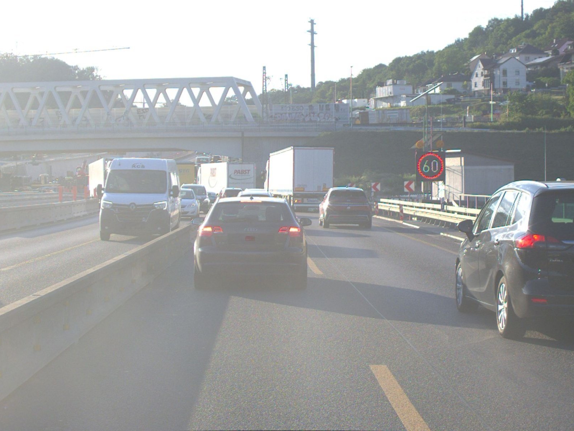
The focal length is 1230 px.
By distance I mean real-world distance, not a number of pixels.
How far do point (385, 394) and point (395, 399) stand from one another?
7.9 inches

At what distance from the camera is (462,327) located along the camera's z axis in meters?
14.0

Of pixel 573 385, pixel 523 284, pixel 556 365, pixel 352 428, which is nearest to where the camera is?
pixel 352 428

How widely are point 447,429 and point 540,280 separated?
12.9ft

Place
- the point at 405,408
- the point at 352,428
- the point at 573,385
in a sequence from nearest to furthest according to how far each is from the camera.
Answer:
the point at 352,428 → the point at 405,408 → the point at 573,385

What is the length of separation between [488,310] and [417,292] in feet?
13.3

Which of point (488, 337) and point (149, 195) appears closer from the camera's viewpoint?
point (488, 337)

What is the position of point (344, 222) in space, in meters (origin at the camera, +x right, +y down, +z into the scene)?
(2.20, 0.27, 47.28)

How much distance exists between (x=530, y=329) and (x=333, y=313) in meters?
4.05

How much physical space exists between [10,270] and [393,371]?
13361 mm

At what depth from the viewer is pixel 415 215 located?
54560 millimetres

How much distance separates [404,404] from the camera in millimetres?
8906

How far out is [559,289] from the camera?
1147 centimetres

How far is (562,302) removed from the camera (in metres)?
11.3

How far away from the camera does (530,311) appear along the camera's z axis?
38.8 ft

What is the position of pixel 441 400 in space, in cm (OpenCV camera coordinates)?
(114, 135, 906)

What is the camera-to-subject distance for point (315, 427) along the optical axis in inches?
313

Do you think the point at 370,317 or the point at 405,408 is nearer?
the point at 405,408

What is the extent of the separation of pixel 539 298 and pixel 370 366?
1.88 m

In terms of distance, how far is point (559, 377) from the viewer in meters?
10.3

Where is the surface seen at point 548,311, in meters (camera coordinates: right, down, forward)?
(2.41, 0.88, 11.36)

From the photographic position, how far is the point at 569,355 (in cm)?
1169

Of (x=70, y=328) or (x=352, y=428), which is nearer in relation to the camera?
(x=352, y=428)
